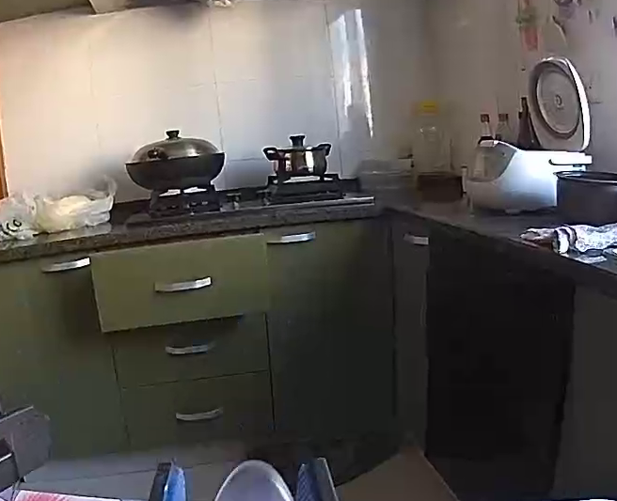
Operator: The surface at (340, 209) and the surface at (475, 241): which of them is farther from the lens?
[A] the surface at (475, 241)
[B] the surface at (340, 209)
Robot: B
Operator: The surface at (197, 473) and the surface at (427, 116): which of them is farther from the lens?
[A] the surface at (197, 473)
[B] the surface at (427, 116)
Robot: B
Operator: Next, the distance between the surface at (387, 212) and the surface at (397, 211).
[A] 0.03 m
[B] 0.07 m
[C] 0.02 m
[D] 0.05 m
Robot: B
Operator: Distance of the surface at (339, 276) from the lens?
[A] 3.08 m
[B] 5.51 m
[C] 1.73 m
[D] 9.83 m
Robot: C
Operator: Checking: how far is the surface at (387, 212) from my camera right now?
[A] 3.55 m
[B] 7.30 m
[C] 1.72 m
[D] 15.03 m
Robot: C
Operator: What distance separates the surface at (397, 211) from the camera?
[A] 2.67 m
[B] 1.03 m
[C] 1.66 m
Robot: C
